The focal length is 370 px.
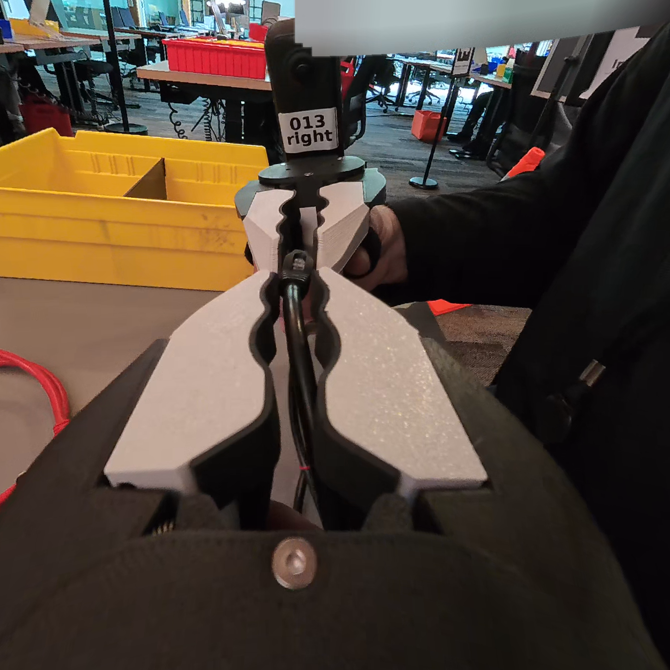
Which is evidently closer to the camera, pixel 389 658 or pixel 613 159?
pixel 389 658

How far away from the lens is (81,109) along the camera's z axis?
3306 mm

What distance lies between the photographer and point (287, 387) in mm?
305

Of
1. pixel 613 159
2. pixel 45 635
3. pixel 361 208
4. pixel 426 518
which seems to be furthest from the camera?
pixel 613 159

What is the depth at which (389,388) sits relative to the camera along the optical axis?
82 millimetres

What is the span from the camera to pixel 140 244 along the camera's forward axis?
1.094ft

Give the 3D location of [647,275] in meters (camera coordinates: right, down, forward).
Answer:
(0.181, -0.036, 0.235)

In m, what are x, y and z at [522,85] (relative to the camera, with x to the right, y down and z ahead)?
(1.395, -1.891, 2.811)

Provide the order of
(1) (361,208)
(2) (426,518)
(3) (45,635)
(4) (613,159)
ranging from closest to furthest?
(3) (45,635), (2) (426,518), (1) (361,208), (4) (613,159)

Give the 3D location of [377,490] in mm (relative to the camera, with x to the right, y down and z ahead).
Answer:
(7, 27, 69)

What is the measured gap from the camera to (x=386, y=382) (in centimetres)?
8.4

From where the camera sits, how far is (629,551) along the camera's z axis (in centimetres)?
22.6

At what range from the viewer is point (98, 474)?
0.062 meters

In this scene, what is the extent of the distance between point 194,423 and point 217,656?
3.7 centimetres

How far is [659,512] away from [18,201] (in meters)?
0.490

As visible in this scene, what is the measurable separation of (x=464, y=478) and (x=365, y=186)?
0.582ft

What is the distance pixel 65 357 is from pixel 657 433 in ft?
1.297

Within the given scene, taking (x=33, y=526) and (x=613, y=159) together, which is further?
(x=613, y=159)

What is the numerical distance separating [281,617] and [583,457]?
261 millimetres

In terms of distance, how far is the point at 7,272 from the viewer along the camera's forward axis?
1.127 feet

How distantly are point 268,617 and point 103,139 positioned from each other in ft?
1.866

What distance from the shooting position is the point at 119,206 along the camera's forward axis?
0.991 ft

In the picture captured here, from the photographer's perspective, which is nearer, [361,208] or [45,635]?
[45,635]
